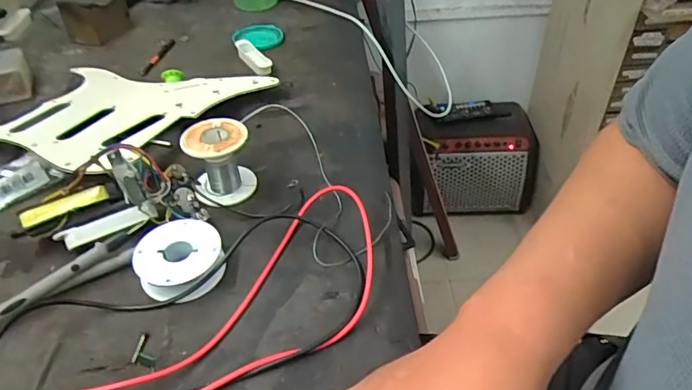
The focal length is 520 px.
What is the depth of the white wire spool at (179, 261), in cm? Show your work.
Opposite edges: (132, 266), (226, 266)
Real size ≈ 6.9 cm
Size in pixels = 226 - 132 = 94 px
Distance = focal length * real size / size in pixels = 520 * 6.9 / 94 = 38.2 cm
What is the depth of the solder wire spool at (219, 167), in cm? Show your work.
Opposite edges: (211, 118), (227, 206)
Real size ≈ 7.6 cm
Size in pixels = sqrt((227 - 211)^2 + (206 - 118)^2) = 89 px
Distance = focal length * real size / size in pixels = 520 * 7.6 / 89 = 44.4 cm
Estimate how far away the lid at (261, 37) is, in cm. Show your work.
Opposite edges: (232, 40), (284, 34)
Real size ≈ 6.9 cm
Size in pixels = sqrt((284 - 232)^2 + (40 - 34)^2) = 52 px
Distance = focal length * real size / size in pixels = 520 * 6.9 / 52 = 69.0 cm
